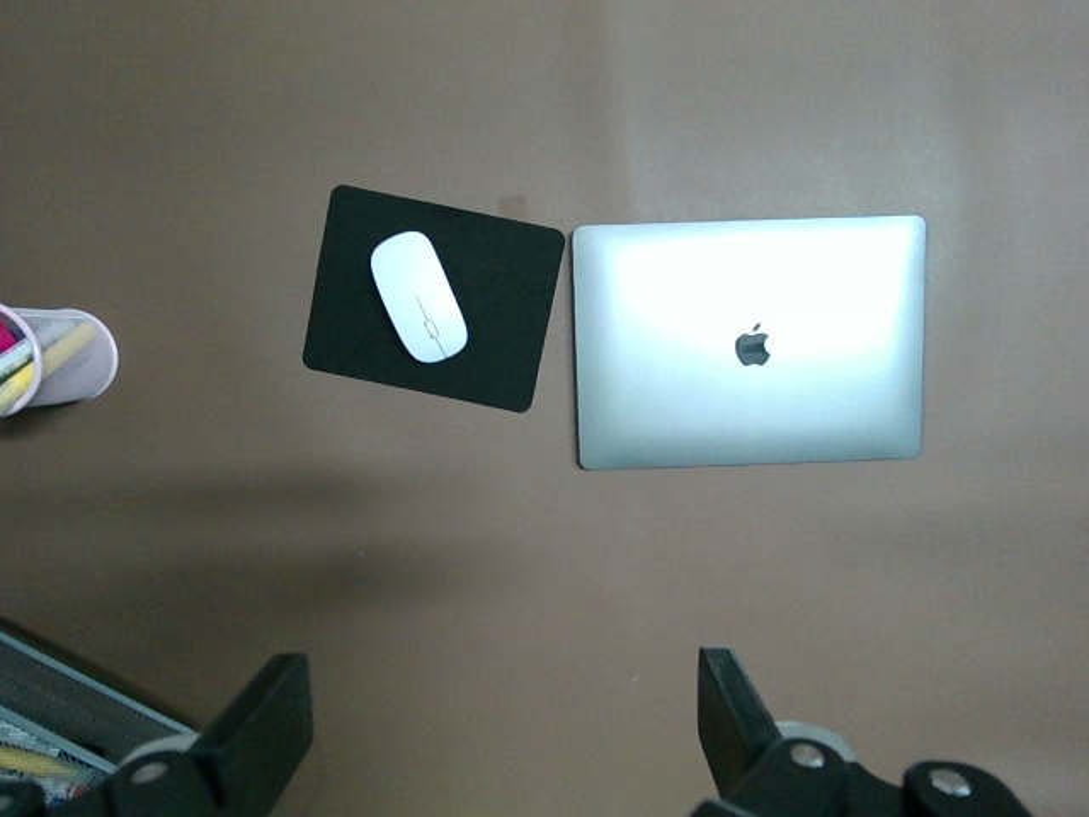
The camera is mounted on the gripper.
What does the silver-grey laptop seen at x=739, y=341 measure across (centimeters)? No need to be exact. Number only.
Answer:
21
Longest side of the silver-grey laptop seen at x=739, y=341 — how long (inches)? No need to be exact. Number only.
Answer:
12
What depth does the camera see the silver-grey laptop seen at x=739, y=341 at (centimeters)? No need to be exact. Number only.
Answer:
57
